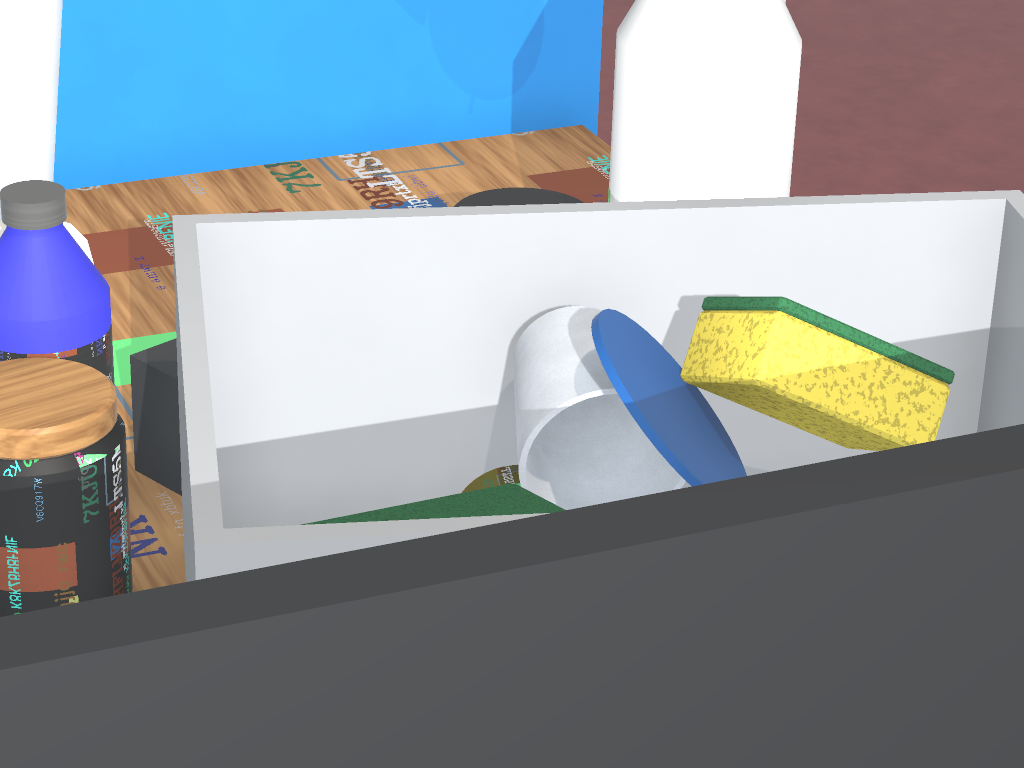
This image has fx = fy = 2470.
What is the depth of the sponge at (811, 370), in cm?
107.1
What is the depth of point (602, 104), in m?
3.648
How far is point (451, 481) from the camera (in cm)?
118.7
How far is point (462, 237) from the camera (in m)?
1.131
